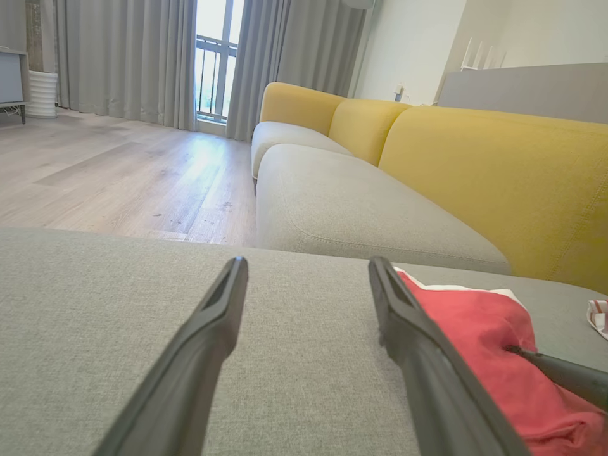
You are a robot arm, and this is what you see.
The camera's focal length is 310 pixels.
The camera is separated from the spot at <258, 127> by 2391 millimetres.
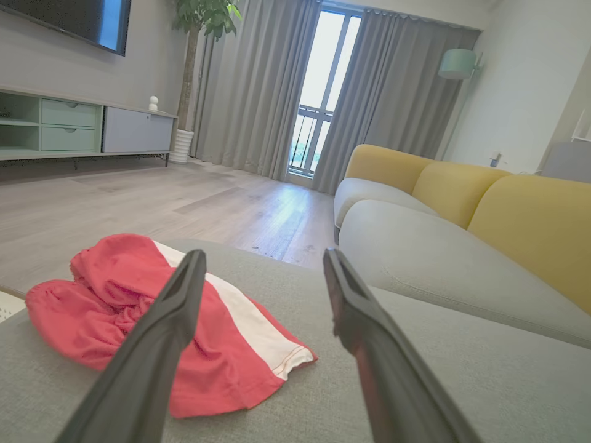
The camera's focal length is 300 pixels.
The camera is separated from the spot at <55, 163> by 1988 millimetres.
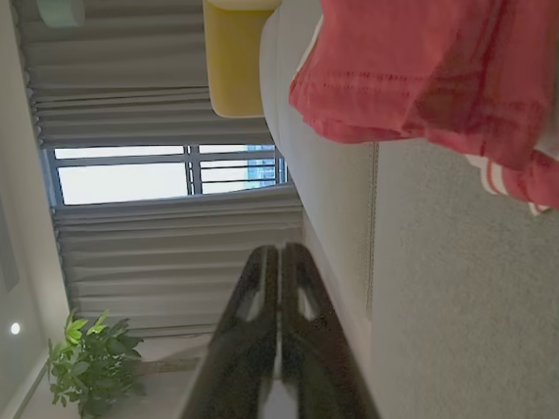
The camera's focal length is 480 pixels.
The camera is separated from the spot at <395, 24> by 157 millimetres.
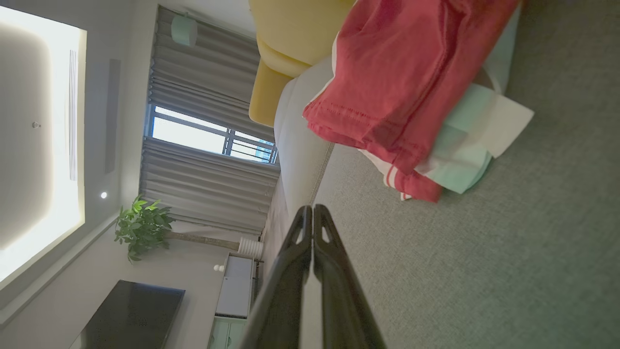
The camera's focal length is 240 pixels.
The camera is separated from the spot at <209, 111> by 3406 millimetres.
